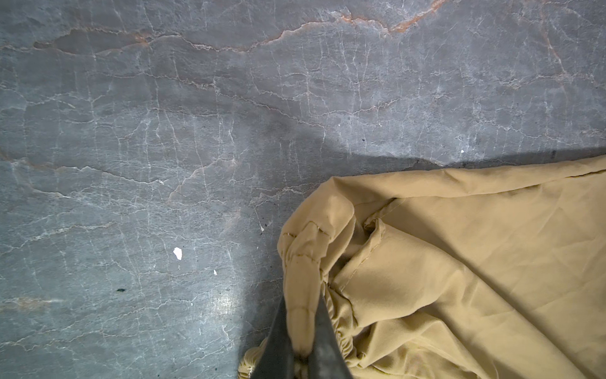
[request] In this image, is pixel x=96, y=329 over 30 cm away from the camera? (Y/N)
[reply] N
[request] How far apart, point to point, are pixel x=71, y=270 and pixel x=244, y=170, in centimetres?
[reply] 15.2 cm
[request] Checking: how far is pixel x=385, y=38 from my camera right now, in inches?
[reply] 7.3 in
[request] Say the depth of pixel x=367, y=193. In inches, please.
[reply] 7.3 in
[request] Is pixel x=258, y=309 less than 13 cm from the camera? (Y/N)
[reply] N
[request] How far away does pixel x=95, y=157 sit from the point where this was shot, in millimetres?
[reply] 161 mm
